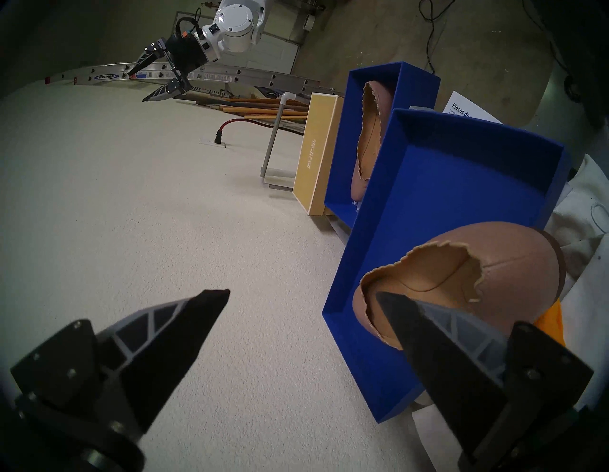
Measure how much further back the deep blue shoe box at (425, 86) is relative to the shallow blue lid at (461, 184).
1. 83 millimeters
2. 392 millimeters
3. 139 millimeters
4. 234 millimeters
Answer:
3
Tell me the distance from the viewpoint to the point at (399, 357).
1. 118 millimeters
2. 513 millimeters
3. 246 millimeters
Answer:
3
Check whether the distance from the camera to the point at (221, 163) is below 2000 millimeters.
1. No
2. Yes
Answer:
2
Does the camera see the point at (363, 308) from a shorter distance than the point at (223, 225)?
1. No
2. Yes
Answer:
2
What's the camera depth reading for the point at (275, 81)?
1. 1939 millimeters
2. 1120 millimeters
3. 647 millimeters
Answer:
1
